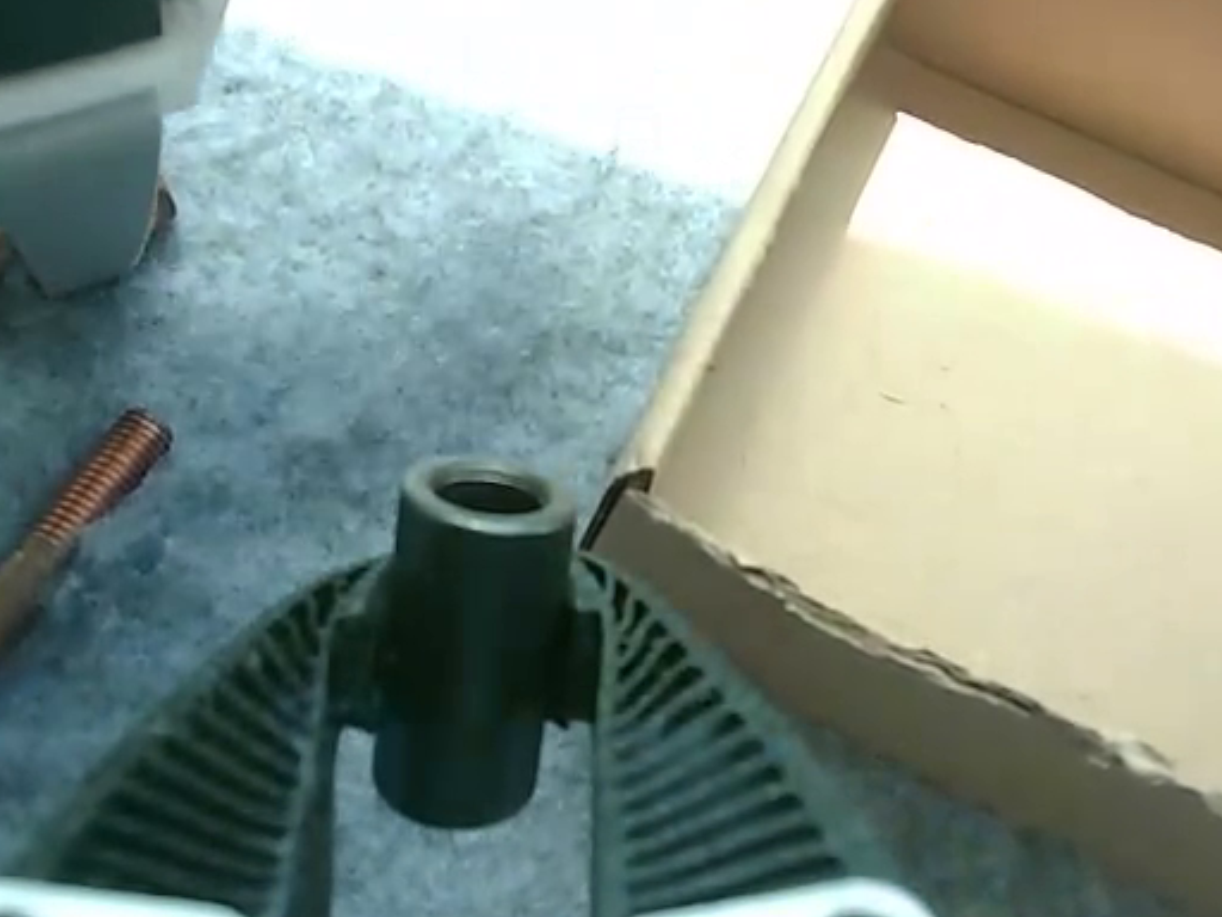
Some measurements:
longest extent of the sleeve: 4 centimeters
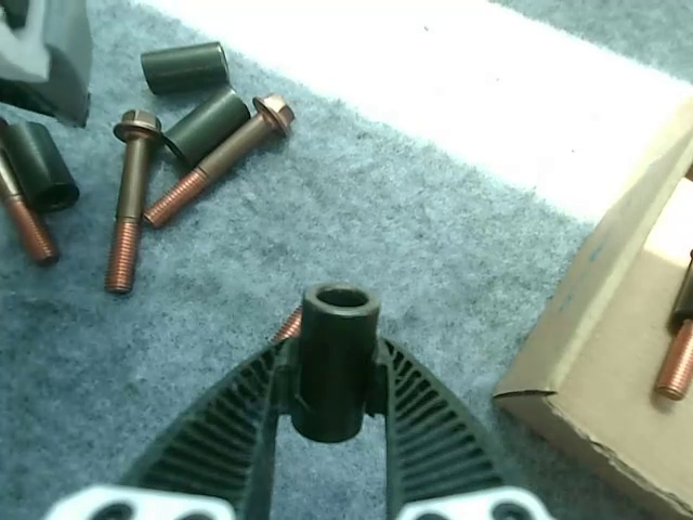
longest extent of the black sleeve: 4 centimeters
